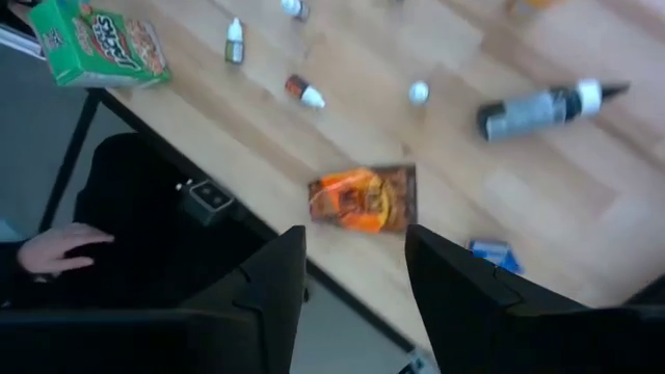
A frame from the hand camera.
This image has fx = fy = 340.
The estimated width of the grey bottle located at (540, 106) is 3.2 centimeters.
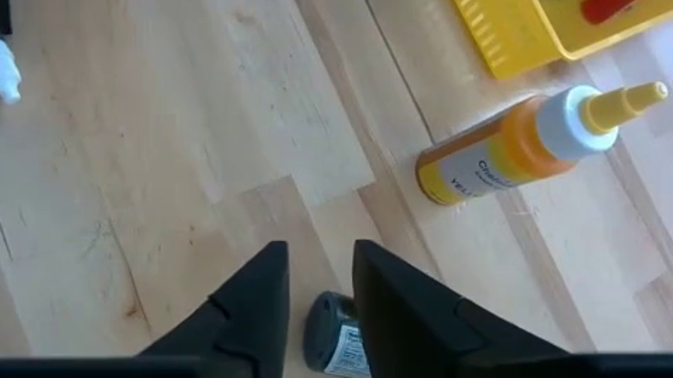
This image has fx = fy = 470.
The estimated width of the orange squeeze bottle located at (533, 141) is 3.2 centimeters.
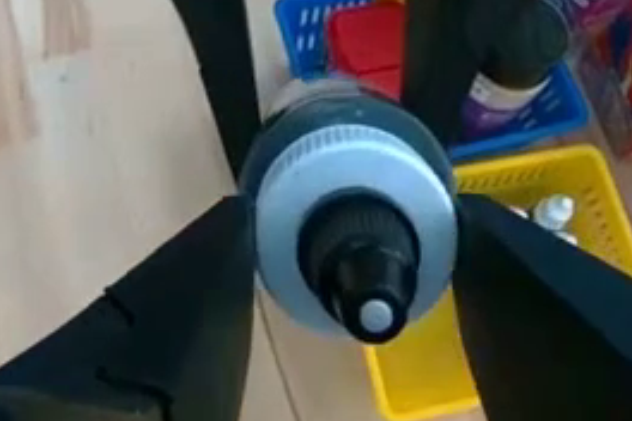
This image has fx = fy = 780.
The estimated width of the cap located at (350, 216) is 1.4 centimeters.
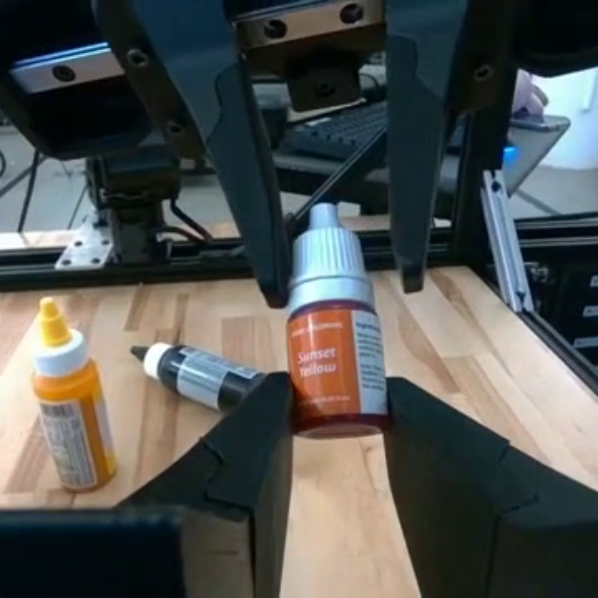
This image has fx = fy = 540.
The estimated width of the orange label located at (333, 339) is 1.7 centimeters.
